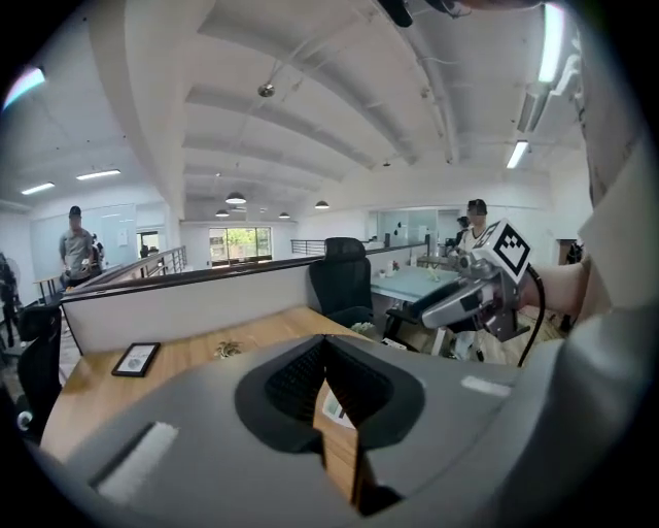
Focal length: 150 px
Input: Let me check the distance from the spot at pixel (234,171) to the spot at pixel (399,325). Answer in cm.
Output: I get 575.3 centimetres.
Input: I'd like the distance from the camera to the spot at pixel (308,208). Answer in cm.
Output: Roughly 650.5 centimetres.
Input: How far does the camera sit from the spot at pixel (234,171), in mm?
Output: Close to 4165 millimetres.
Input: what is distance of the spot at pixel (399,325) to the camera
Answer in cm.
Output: Estimated at 107.5 centimetres.
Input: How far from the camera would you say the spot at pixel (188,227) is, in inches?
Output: Roughly 171.9 inches.
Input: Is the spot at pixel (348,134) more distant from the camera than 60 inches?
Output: Yep
